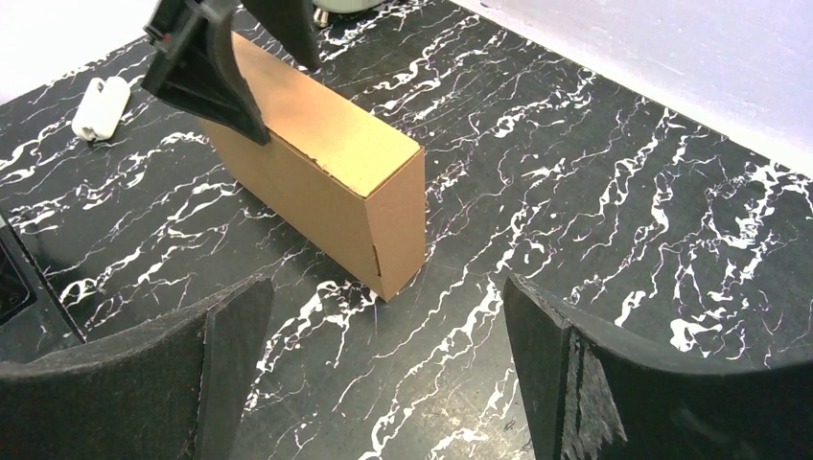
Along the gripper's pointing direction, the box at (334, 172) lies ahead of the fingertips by 0.13 meters.
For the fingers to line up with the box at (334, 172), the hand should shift 0.04 meters left.
